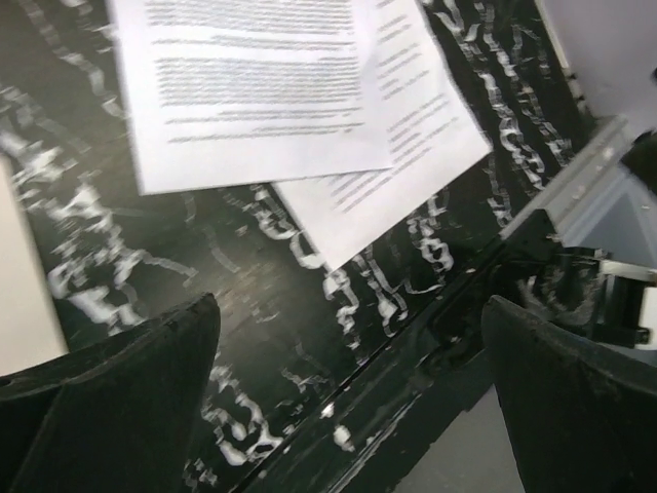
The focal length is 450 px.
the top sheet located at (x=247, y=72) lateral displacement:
Left: 3.2 inches.
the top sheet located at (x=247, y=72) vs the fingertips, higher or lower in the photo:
Higher.
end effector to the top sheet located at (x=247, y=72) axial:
9.5 inches.
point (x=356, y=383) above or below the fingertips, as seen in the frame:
Below.
